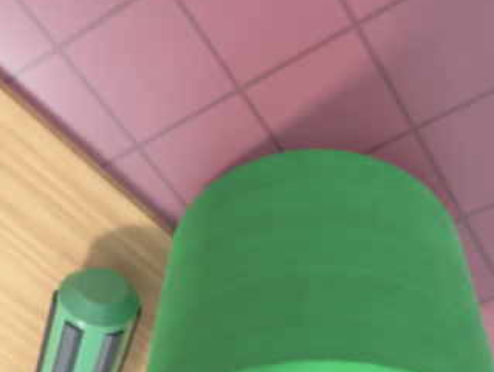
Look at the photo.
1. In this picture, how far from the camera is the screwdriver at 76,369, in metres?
~0.149 m
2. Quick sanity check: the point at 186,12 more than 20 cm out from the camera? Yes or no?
No
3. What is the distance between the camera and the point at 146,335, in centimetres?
~16.6 cm
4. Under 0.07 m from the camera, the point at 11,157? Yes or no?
No
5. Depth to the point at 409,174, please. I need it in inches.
~5.6 in
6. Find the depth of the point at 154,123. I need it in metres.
~0.139 m
